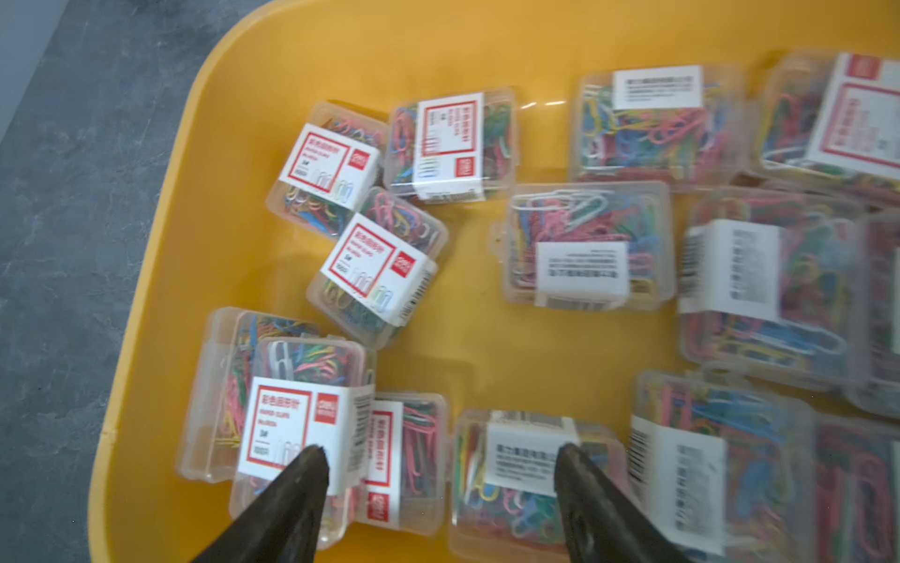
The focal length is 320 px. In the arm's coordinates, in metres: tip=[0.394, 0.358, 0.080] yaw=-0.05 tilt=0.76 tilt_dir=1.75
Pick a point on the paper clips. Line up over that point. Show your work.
Paper clips: at (403, 454)
Spot straight below the gripper: (463, 435)
Gap right in the image ≈ -0.027 m
Gap up in the image ≈ -0.008 m
Image right, in the arm's axes = (cos(yaw), sin(yaw)) = (cos(-0.05), sin(-0.05)) = (0.999, -0.050)
Image up, in the arm's axes = (-sin(yaw), cos(yaw)) = (0.050, 0.999)
Move = gap right × image right + gap up × image up = -0.027 × (0.999, -0.050) + (-0.008) × (0.050, 0.999) = (-0.027, -0.007) m
New position = tip + move = (0.394, 0.358) + (-0.027, -0.007) = (0.367, 0.351) m
Distance to move = √((-0.027)² + (-0.007)²) = 0.028 m
Lined up to begin with (within 0.02 m)? 0.028 ≥ 0.02, so no
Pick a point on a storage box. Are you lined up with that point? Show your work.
Storage box: at (146, 341)
Spot straight below the gripper: (463, 435)
Gap right in the image ≈ -0.127 m
Gap up in the image ≈ 0.035 m
Image right, in the arm's axes = (cos(yaw), sin(yaw)) = (cos(-0.05), sin(-0.05)) = (0.999, -0.050)
Image up, in the arm's axes = (-sin(yaw), cos(yaw)) = (0.050, 0.999)
Move = gap right × image right + gap up × image up = -0.127 × (0.999, -0.050) + 0.035 × (0.050, 0.999) = (-0.125, 0.041) m
New position = tip + move = (0.394, 0.358) + (-0.125, 0.041) = (0.269, 0.399) m
Distance to move = √((-0.125)² + 0.041²) = 0.132 m
Lined up (within 0.02 m)? 0.132 ≥ 0.02, so no
